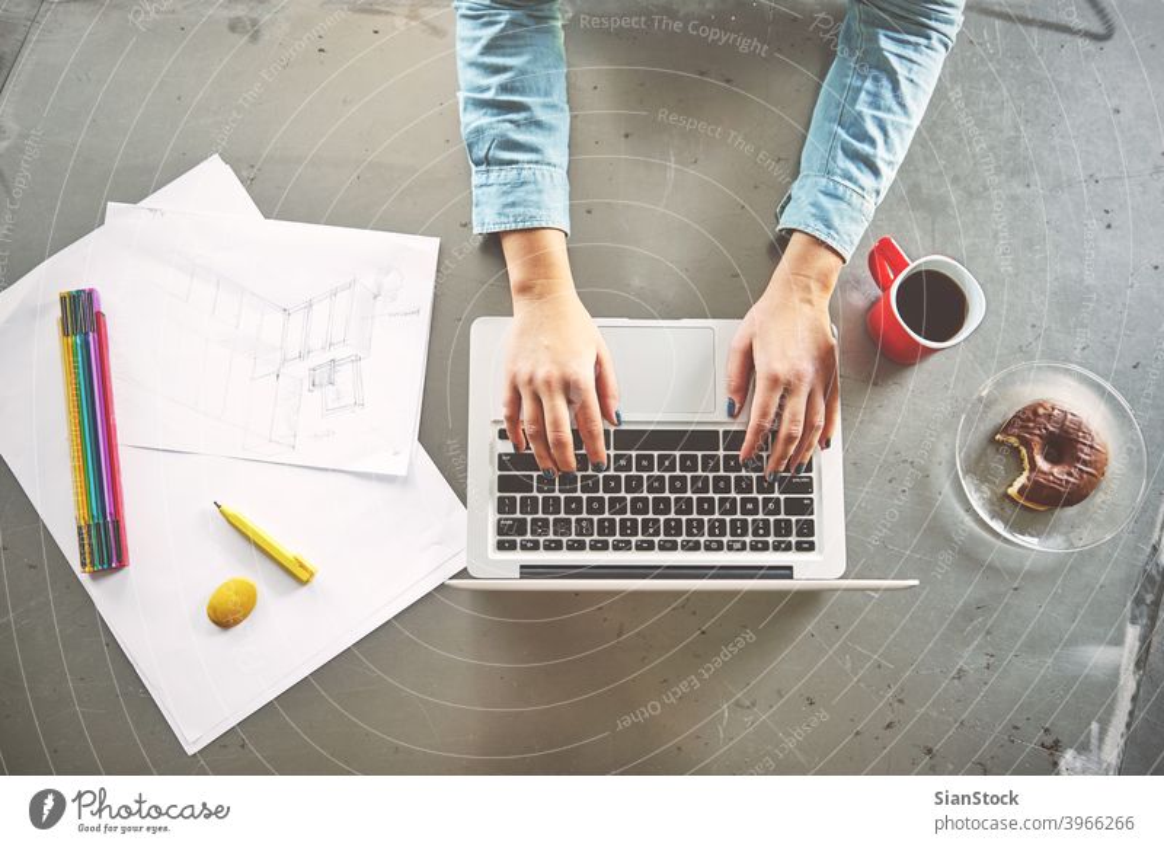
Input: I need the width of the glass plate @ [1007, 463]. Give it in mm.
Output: 171
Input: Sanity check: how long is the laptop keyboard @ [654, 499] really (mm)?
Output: 261
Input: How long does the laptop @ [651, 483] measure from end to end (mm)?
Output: 379
